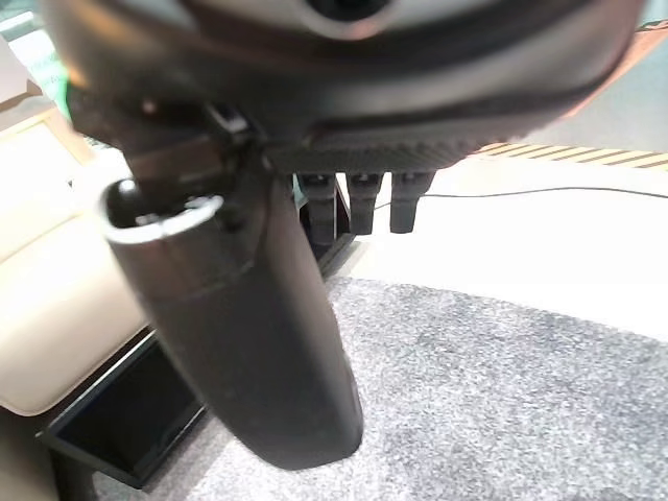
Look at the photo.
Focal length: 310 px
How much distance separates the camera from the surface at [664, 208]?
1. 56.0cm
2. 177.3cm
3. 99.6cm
1
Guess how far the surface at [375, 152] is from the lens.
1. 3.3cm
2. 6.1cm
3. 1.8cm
2
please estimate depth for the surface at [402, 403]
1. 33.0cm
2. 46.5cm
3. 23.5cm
2
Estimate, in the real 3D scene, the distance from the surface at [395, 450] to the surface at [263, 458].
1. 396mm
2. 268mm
1
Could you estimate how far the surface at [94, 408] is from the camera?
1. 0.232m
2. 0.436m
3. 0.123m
2
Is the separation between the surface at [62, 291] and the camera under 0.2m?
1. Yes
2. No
2
